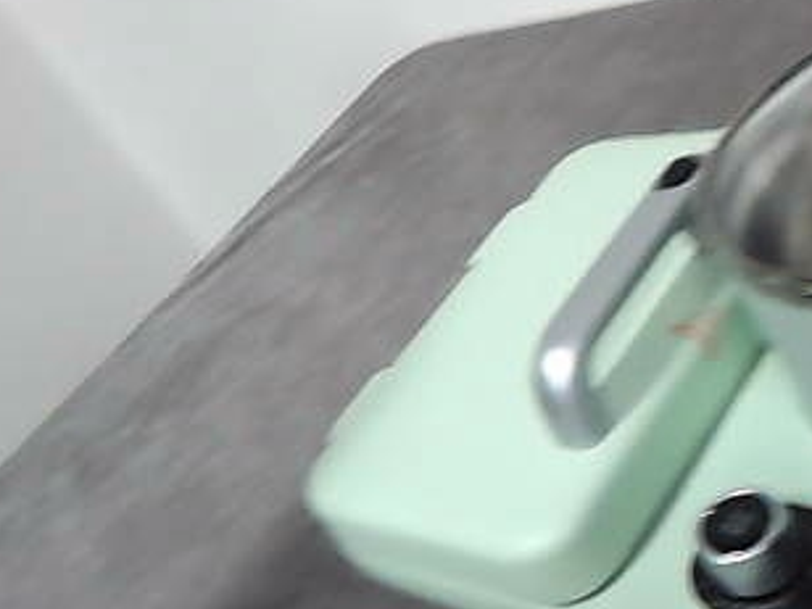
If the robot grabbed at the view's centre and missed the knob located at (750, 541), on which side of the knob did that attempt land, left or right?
left
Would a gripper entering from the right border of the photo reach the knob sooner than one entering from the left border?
yes
